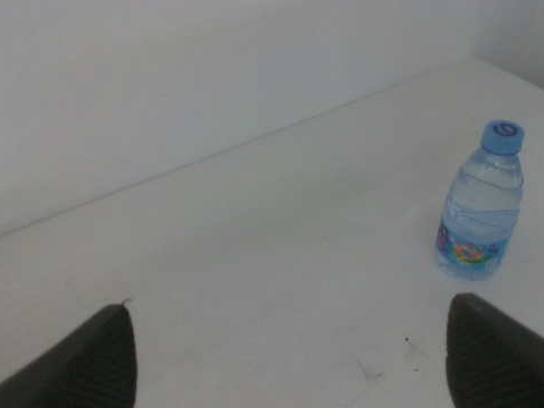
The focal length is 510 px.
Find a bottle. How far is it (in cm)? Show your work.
Location: (483, 204)
Edges: (452, 184), (519, 206)
Size in pixels = sqrt((519 - 452)^2 + (206 - 184)^2) = 71 px
Actual size: about 5.9 cm
Depth = focal length * actual size / size in pixels = 510 * 5.9 / 71 = 42.4 cm
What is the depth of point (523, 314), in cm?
48.3
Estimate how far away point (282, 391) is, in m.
0.443
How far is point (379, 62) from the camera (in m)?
0.768
